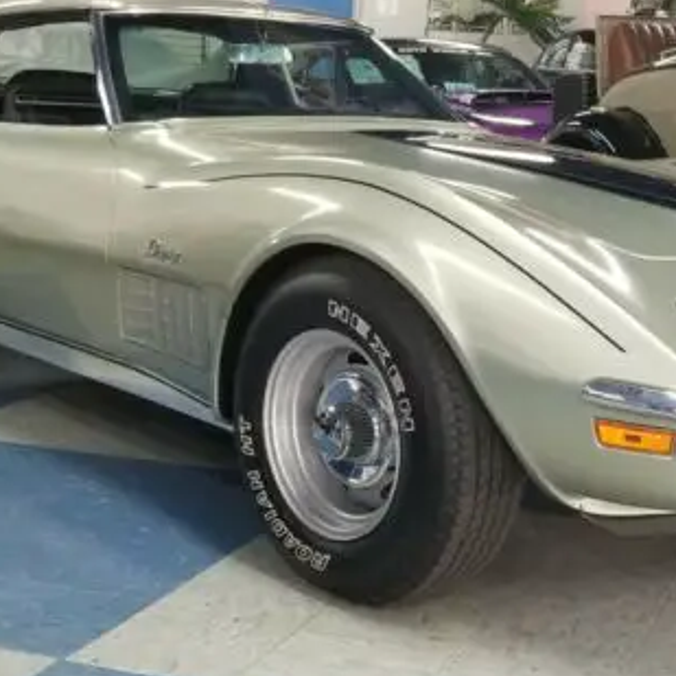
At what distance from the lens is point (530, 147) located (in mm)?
3252

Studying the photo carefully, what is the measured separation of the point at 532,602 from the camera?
2810mm

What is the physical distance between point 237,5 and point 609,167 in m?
1.45

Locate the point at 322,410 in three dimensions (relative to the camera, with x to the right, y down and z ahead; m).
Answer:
(-0.03, 0.15, 2.74)

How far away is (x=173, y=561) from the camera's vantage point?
303 centimetres

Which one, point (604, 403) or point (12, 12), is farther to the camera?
point (12, 12)

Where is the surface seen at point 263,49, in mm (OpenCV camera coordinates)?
(-212, -829, 3828)

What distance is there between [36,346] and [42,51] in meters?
0.95

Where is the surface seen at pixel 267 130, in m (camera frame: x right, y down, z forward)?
(-0.18, -0.53, 3.41)

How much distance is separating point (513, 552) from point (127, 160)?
4.35 feet

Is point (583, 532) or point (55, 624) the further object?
point (583, 532)

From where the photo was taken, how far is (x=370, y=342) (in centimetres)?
255

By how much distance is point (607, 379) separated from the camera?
7.12 feet

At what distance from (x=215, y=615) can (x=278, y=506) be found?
263mm

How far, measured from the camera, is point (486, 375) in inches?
91.7

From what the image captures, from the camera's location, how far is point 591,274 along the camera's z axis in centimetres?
232

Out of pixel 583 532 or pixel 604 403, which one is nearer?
pixel 604 403

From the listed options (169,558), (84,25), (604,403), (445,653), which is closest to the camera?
(604,403)

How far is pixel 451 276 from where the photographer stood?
2.40m

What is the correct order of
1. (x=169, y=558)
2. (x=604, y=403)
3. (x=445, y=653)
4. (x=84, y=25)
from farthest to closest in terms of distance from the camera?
(x=84, y=25) > (x=169, y=558) > (x=445, y=653) > (x=604, y=403)

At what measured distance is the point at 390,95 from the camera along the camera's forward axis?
394 centimetres

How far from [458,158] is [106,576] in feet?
3.93

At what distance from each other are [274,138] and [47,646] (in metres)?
1.36
